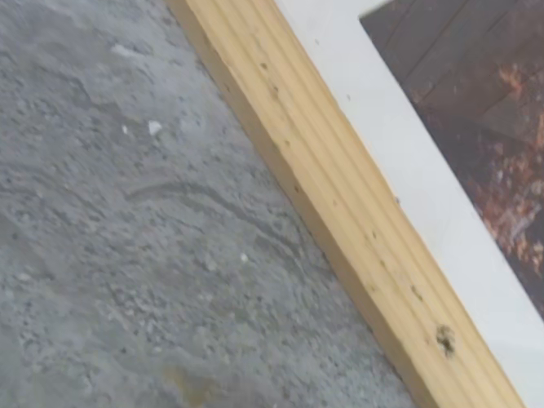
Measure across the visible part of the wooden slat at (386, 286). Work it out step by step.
True size ≈ 2.3 cm
Edge pixels: (357, 305), (432, 259)
Size in the image = √((432 - 357)² + (305 - 259)²) = 88 px
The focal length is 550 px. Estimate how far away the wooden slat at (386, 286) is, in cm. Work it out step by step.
Depth = focal length × true size / size in the image = 550 × 2.3 / 88 = 14.4 cm
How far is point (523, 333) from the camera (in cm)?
15.9
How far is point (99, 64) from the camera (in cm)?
15.2
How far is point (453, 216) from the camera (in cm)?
16.0
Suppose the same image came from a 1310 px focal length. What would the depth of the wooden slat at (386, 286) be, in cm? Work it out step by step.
Depth = focal length × true size / size in the image = 1310 × 2.3 / 88 = 34.2 cm
